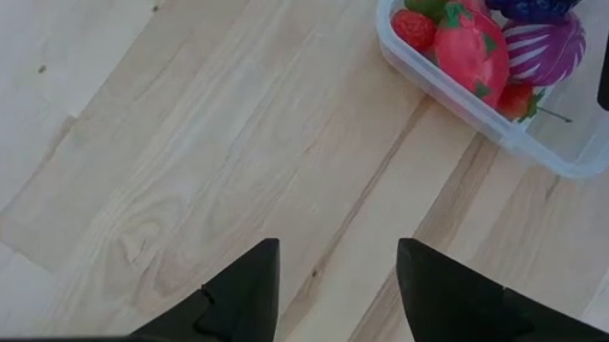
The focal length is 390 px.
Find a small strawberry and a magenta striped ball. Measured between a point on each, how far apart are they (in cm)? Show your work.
Small strawberry: pixel (518, 102), depth ~ 26.6 cm
Magenta striped ball: pixel (546, 46), depth ~ 24.4 cm
Offset in the image plane ~ 3.1 cm
Depth offset = 26.6 - 24.4 = 2.2 cm
Distance = sqrt(offset in the image plane**2 + depth offset**2) = sqrt(3.1**2 + 2.2**2) = 3.8 cm
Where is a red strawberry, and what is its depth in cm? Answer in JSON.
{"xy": [414, 29], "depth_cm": 25.0}
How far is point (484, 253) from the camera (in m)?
0.280
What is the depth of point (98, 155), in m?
0.258
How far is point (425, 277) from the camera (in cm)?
8.5
